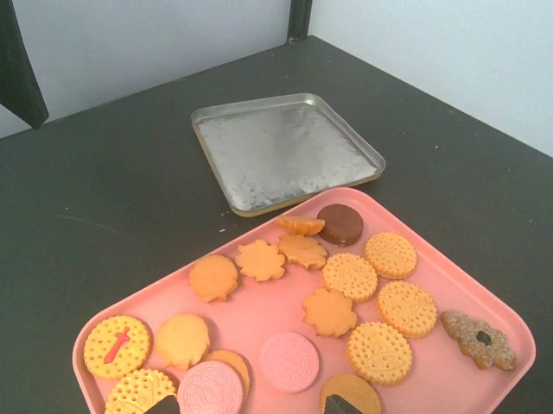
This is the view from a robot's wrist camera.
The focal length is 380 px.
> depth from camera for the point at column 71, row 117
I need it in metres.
Somewhere near 0.473 m.
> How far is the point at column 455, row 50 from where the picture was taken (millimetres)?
It's roughly 548 mm from the lens.
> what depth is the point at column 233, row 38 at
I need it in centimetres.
It's 66.3 cm away.
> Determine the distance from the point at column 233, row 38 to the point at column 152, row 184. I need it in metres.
Best guess: 0.389 m.
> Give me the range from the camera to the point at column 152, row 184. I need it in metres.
Depth: 0.397 m.
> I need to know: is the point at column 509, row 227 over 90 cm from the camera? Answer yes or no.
No
